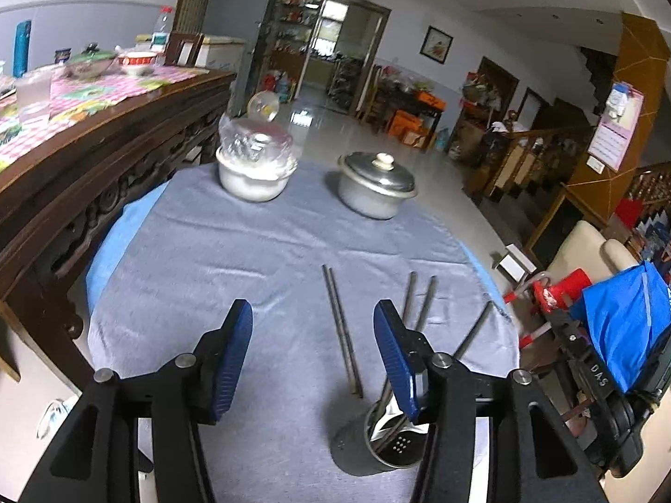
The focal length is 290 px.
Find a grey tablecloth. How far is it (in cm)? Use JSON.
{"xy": [265, 249], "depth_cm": 51.7}
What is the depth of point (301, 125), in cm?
330.4
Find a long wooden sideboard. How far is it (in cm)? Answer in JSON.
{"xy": [79, 137], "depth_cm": 27.4}
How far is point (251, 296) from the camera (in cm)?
42.5
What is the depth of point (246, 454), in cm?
24.1
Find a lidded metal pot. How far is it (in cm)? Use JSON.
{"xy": [376, 186], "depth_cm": 64.5}
